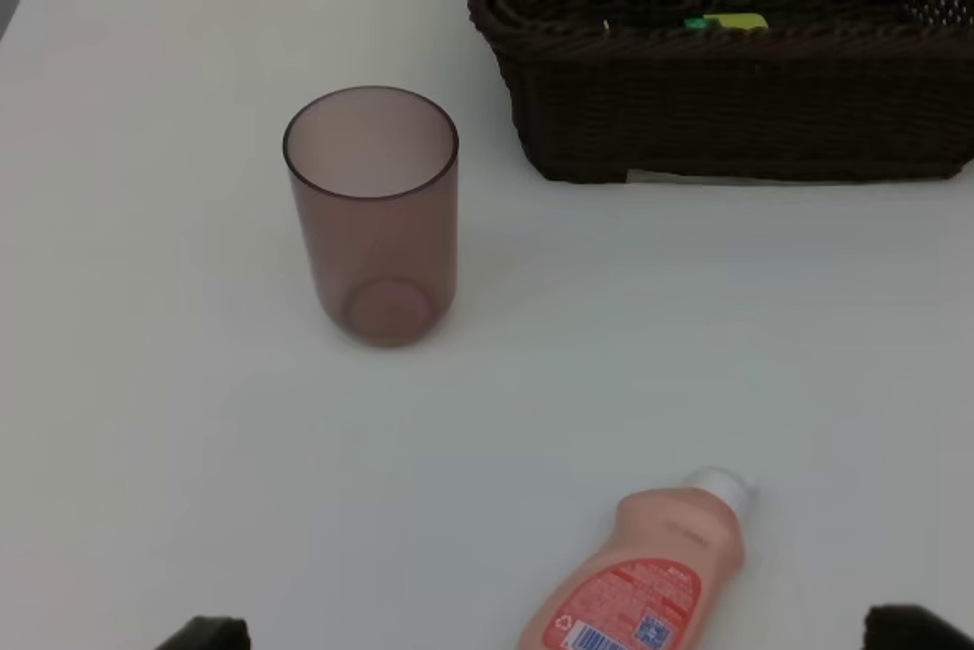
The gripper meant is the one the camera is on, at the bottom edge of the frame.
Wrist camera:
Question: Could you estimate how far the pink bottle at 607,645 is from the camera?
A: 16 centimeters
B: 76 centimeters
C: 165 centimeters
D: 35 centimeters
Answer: D: 35 centimeters

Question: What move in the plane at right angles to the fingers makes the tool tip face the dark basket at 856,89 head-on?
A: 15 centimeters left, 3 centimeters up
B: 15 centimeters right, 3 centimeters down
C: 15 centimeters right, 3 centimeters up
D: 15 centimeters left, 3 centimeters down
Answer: C: 15 centimeters right, 3 centimeters up

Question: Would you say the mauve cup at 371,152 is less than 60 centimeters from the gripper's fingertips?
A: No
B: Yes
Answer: B: Yes

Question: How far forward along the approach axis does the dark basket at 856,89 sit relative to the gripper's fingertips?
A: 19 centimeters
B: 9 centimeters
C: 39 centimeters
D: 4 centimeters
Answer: C: 39 centimeters

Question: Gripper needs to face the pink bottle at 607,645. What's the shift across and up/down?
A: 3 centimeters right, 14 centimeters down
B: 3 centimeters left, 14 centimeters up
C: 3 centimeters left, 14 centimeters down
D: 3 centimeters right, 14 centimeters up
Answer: A: 3 centimeters right, 14 centimeters down

